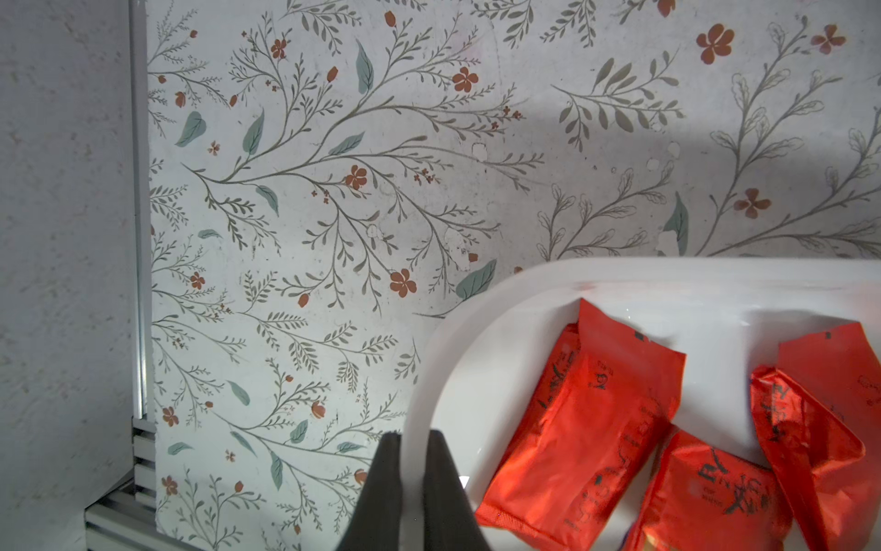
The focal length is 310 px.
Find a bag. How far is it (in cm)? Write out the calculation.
Location: (579, 448)
Edge pixels: (527, 409), (640, 467)
Size in pixels = sqrt((640 - 527)^2 + (467 - 409)^2) = 127 px
Physical size: about 5.3 cm
Depth = focal length * physical size / size in pixels = 310 * 5.3 / 127 = 12.9 cm
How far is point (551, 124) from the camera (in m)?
0.182
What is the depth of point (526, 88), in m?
0.184
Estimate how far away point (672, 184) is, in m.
0.168
